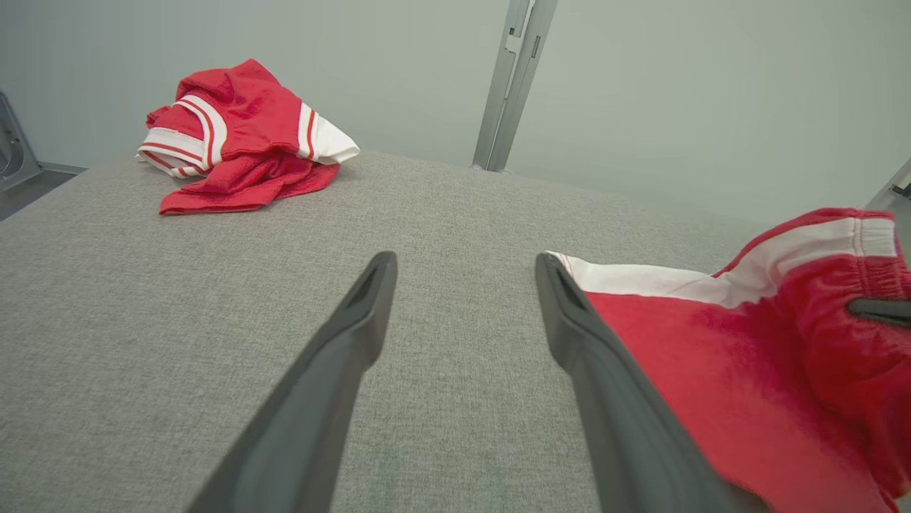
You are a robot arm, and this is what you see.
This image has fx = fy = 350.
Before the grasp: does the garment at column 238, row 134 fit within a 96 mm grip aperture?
no
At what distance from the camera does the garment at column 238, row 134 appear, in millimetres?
Maybe 294 mm.
